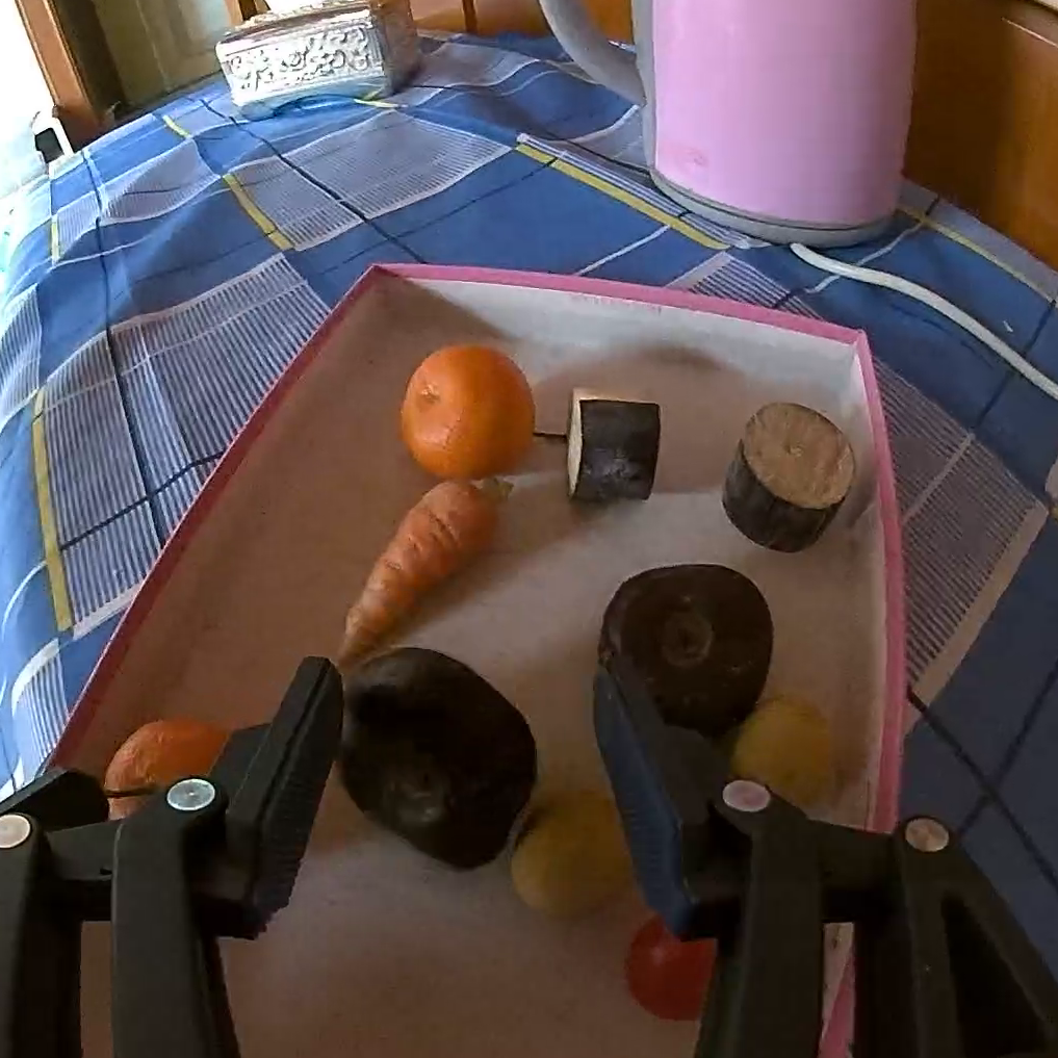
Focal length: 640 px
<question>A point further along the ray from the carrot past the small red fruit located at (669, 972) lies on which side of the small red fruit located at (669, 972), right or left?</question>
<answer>right</answer>
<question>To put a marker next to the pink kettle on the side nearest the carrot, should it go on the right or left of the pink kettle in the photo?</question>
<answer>left</answer>
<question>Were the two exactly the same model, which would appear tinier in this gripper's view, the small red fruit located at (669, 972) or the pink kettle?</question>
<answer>the pink kettle</answer>
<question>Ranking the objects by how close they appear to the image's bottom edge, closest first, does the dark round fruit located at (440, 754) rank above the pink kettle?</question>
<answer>yes</answer>
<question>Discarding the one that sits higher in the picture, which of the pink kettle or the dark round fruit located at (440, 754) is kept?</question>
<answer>the dark round fruit</answer>
